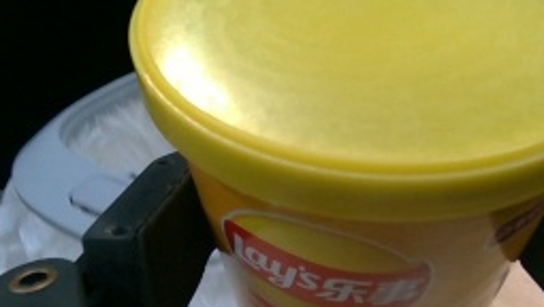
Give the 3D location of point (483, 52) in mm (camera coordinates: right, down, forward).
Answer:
(28, -13, 58)

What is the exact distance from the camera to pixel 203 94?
5.8 centimetres

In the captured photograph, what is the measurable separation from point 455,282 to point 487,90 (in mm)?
29

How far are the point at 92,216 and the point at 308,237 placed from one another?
18.6 centimetres

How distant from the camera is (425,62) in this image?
0.058m

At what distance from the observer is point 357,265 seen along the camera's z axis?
0.061m

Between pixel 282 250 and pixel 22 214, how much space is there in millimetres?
236

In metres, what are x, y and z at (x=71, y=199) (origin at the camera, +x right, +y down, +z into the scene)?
(-0.094, 0.022, 0.232)

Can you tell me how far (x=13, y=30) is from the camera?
2.618ft

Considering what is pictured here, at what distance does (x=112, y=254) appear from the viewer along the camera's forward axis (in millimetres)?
71

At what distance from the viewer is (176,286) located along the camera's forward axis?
0.269ft

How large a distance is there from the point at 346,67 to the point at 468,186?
0.071 ft

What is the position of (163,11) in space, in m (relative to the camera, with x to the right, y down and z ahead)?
(-0.016, -0.021, 0.070)

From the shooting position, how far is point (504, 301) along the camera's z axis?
0.457 m

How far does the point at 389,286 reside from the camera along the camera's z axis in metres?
0.064

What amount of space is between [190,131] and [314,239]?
0.81 inches

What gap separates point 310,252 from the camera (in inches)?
2.43
